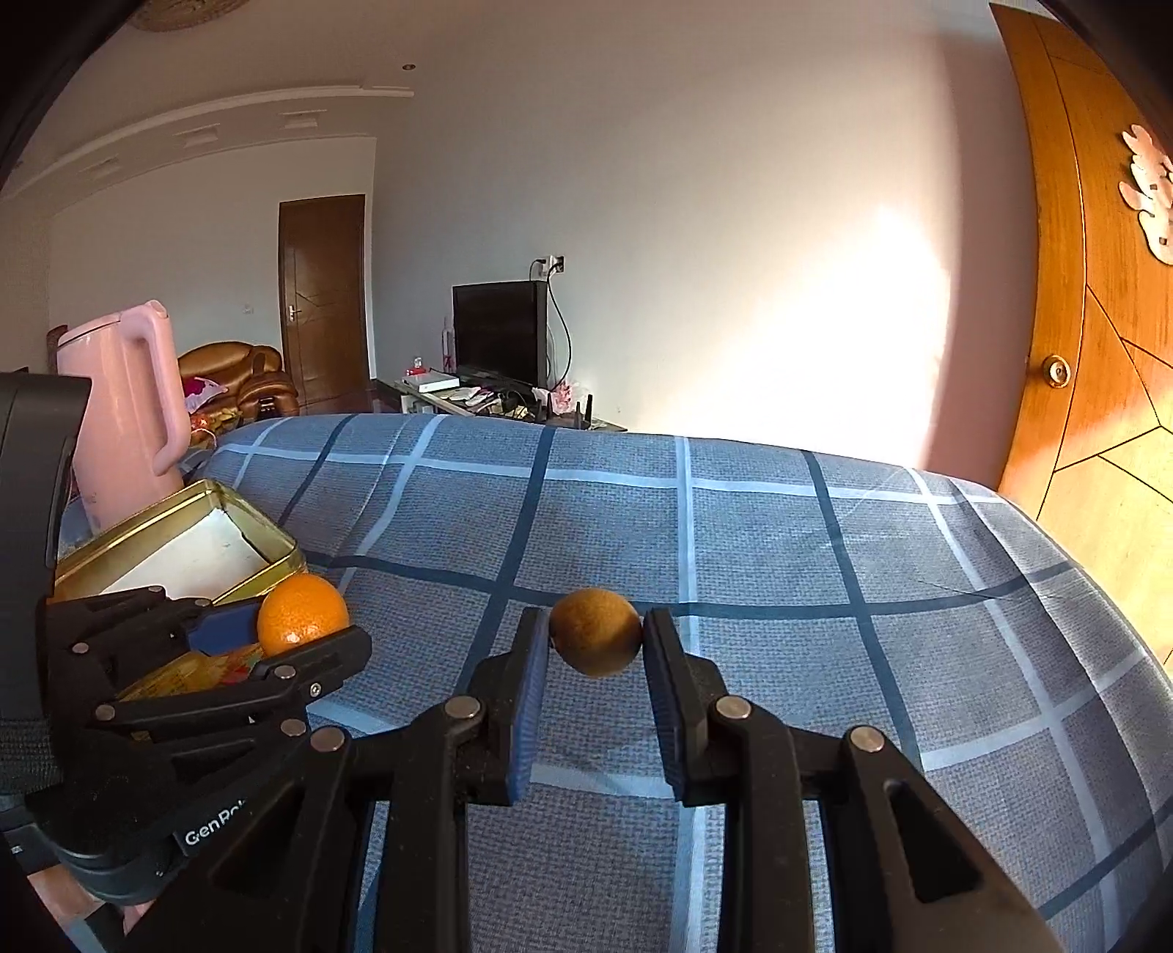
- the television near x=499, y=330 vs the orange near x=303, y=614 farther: television
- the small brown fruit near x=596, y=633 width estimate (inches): 1
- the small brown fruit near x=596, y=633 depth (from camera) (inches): 5
